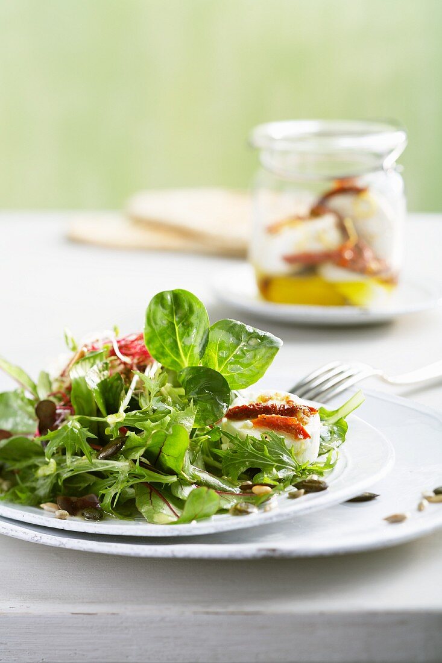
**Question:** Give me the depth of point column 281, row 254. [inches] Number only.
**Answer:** 32.6

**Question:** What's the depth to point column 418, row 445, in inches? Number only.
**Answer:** 23.3

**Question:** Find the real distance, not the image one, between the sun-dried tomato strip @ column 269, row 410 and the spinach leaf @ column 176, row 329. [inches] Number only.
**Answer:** 2.3

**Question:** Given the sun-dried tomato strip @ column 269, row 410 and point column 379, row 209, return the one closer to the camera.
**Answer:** sun-dried tomato strip @ column 269, row 410

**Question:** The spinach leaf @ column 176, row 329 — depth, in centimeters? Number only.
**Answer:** 58.2

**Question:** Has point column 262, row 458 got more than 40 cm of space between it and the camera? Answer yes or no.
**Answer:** yes

